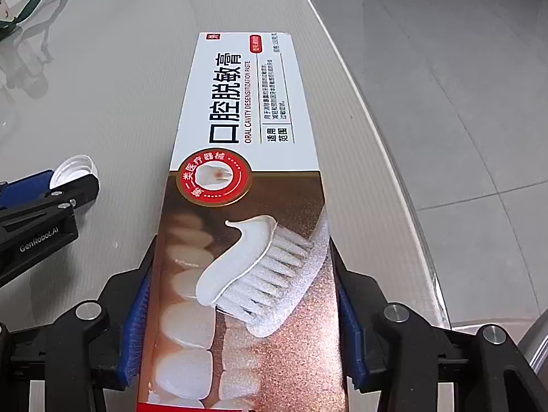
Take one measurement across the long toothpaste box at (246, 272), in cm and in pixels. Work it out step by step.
Actual size ≈ 4.9 cm
Opposite edges: (152, 272), (333, 272)
Size in the image = 333 − 152 = 181 px
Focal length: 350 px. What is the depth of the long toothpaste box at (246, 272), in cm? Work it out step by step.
Distance from the camera = focal length × actual size / size in the image = 350 × 4.9 / 181 = 9.5 cm
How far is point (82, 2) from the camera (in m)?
0.564
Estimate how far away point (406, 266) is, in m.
0.159
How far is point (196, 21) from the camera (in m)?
0.375
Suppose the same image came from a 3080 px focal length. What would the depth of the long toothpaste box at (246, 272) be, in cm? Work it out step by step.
Distance from the camera = focal length × actual size / size in the image = 3080 × 4.9 / 181 = 83.4 cm
